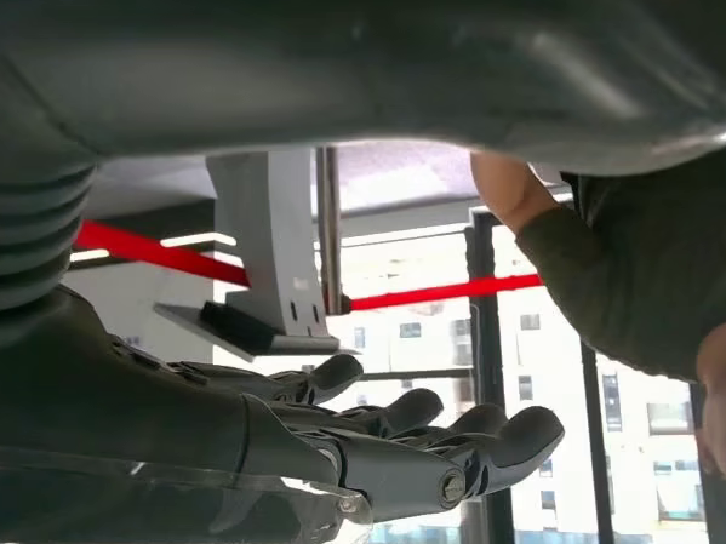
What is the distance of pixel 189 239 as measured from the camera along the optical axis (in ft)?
10.997

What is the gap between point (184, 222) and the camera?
338.2 cm

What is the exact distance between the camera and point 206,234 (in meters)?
3.318

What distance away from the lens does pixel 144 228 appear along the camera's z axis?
348.8cm
